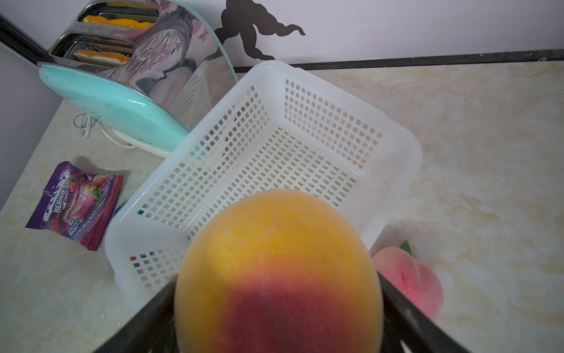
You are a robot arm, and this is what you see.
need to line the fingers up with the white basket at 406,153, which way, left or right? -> Right.
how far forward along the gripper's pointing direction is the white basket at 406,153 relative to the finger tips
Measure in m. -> 0.155 m.
